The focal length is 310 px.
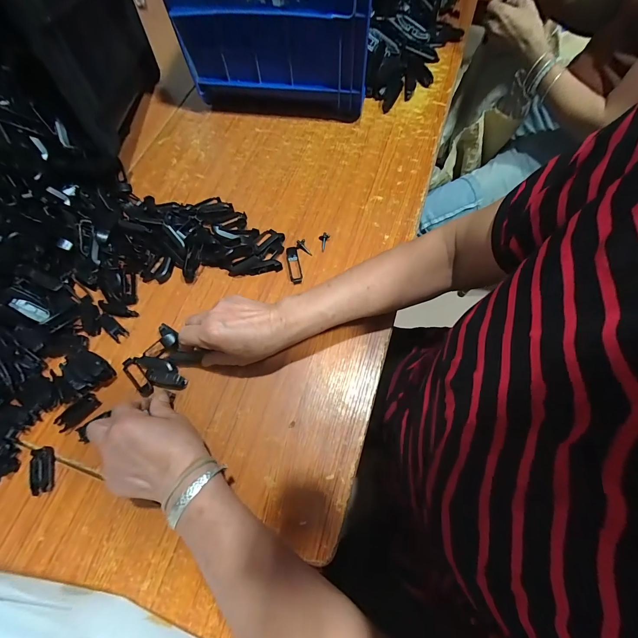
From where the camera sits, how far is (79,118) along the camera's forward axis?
409 mm

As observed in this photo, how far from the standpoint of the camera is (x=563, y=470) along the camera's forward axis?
0.185m

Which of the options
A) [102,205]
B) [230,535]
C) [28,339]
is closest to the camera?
[230,535]

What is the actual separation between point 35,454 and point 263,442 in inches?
10.10

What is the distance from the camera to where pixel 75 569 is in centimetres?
32.1

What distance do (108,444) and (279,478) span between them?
0.174 metres

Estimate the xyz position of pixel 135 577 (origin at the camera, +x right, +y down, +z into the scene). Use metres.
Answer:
(-0.188, 0.265, 0.317)

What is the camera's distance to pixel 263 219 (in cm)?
49.7

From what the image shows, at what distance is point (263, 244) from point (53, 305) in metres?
0.294

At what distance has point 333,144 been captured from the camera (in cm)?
54.7

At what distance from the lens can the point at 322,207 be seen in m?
0.497

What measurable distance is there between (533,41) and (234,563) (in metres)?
0.830

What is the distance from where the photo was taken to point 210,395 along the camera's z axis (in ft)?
1.278

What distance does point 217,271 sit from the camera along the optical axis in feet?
1.499

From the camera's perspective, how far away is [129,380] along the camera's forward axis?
389mm

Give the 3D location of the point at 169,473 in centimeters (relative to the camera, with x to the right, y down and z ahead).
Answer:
(-13.4, 13.8, 27.6)

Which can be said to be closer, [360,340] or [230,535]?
[230,535]

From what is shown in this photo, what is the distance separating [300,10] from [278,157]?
0.190m

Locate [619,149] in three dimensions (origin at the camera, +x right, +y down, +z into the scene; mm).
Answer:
(185, -105, 191)

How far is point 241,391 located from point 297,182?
349 millimetres

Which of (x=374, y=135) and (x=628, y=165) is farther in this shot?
(x=374, y=135)

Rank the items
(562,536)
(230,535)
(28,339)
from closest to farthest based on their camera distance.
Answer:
(562,536) < (230,535) < (28,339)

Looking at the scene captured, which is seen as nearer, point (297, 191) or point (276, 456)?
point (276, 456)
